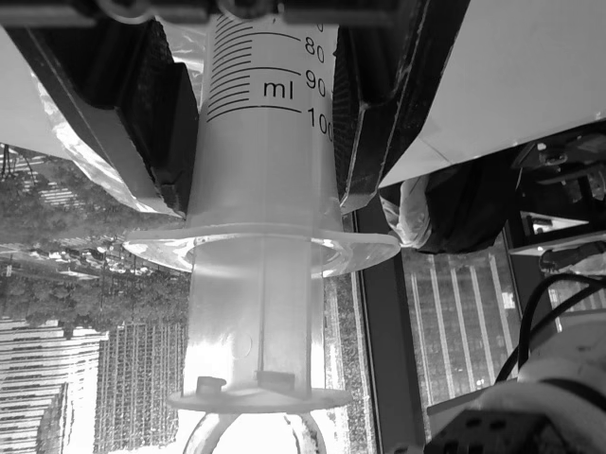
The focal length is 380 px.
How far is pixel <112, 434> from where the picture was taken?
863 mm
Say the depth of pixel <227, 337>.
71 mm
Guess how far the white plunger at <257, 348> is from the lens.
70 mm
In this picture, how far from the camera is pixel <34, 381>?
811 mm
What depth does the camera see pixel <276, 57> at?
85 mm
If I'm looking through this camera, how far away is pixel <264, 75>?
83 mm
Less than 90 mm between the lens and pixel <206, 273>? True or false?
true
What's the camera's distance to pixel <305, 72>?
86 mm
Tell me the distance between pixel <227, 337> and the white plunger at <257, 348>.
6 mm
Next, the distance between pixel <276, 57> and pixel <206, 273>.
51 mm
